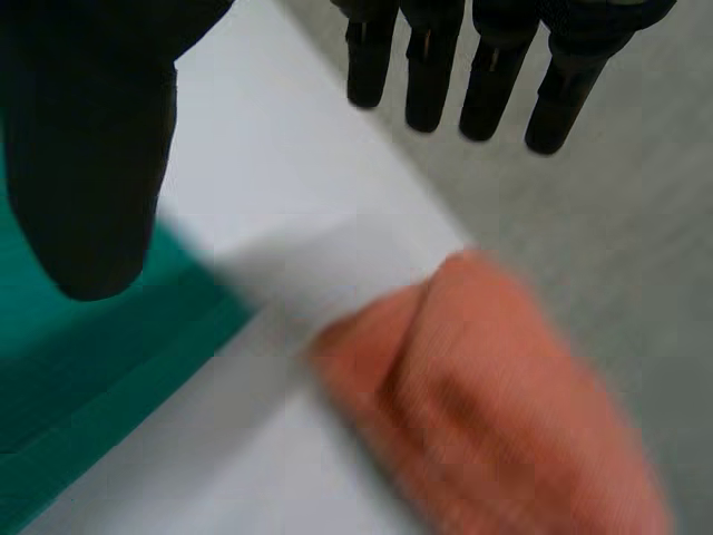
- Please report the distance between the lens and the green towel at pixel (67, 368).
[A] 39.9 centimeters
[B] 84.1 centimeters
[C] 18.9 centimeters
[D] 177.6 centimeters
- C
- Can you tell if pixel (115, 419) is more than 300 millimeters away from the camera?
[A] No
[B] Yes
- A
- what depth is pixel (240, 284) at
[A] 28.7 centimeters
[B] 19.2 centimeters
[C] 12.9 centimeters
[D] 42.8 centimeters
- A
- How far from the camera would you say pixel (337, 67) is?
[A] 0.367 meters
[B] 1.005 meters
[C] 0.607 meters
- C
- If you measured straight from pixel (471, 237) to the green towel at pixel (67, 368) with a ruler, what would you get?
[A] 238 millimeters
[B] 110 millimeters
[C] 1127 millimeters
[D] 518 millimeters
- D
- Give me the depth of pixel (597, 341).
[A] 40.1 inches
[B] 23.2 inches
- B
